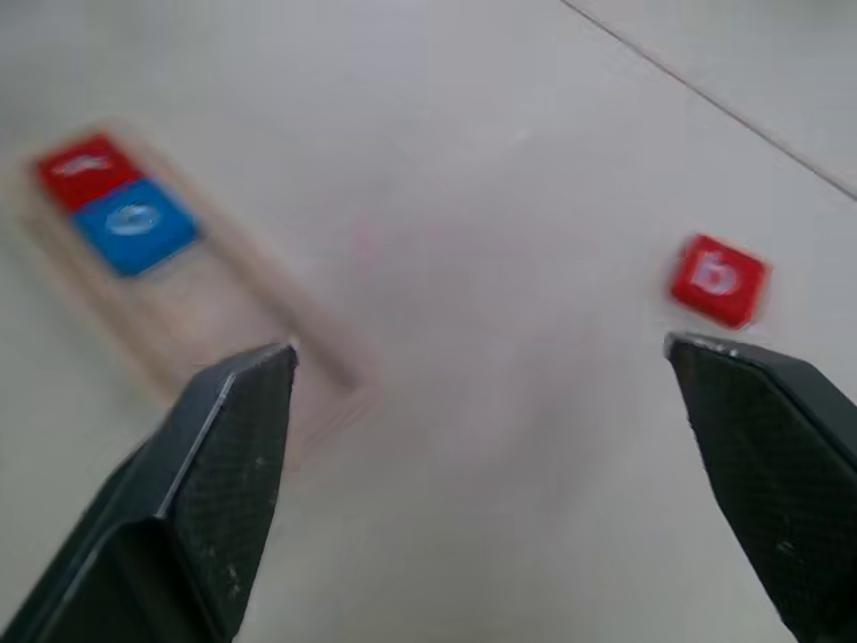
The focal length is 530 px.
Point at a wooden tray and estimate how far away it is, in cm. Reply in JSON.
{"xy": [218, 300], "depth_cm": 18.6}
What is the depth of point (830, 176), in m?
0.239
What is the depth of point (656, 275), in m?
0.202
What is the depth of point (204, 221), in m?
0.202
